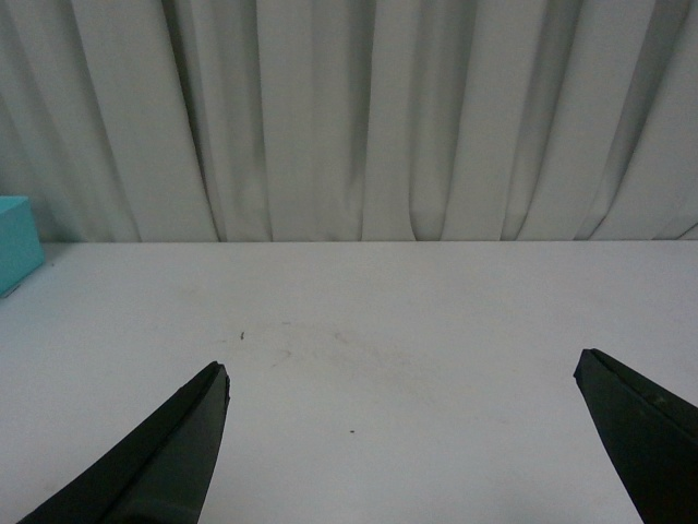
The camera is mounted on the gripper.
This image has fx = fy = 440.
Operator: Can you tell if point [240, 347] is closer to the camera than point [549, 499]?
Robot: No
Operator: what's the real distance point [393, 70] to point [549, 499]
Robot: Close to 46.9 cm.
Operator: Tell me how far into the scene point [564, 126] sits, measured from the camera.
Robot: It's about 56.3 cm away.
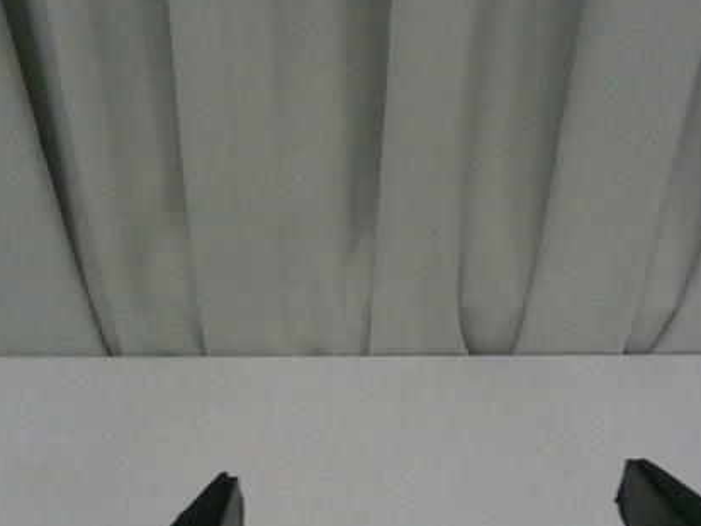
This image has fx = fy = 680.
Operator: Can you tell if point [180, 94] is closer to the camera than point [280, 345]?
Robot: Yes
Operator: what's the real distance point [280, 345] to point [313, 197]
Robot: Close to 15.0 cm.
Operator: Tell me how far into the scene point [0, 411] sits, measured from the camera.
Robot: It's about 53.4 cm away.
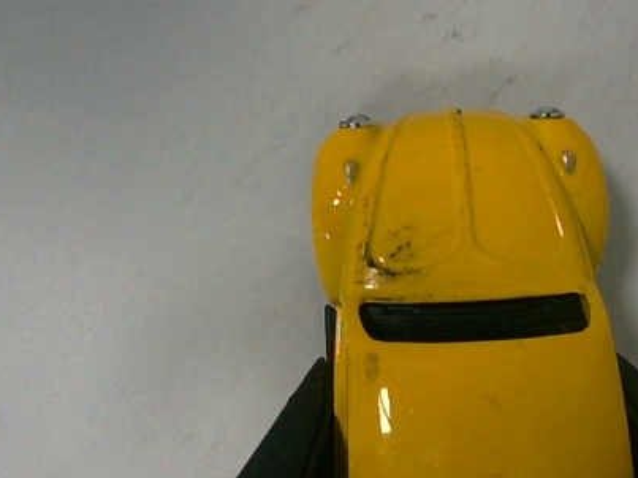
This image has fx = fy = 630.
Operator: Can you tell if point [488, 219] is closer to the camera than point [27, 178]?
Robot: Yes
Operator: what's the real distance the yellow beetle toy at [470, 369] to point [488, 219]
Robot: Close to 2.3 cm.
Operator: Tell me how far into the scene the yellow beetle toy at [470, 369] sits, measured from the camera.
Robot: It's about 7.8 cm away.
